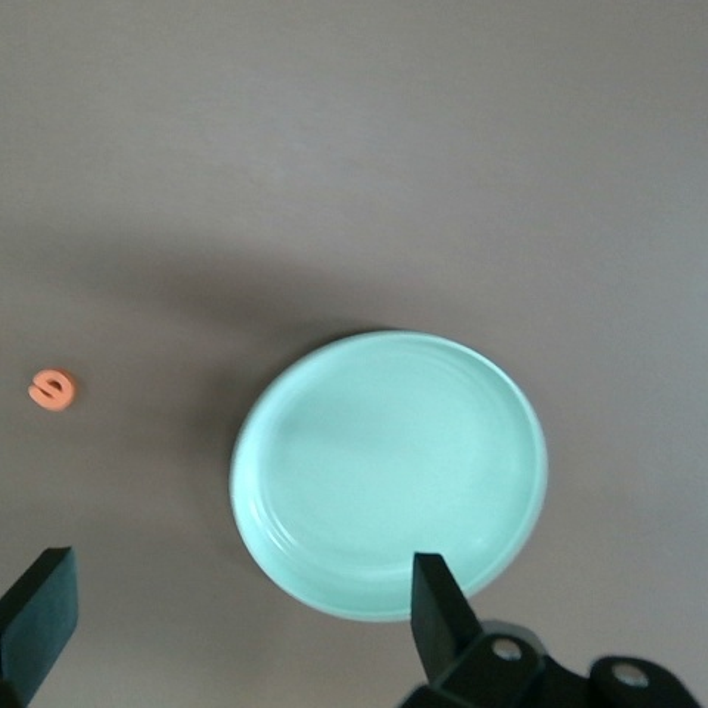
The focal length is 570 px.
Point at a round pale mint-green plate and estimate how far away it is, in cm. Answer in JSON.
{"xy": [393, 446], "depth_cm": 37.6}
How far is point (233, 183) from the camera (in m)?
0.336
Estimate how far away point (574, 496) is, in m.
0.394
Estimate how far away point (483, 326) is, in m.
0.362
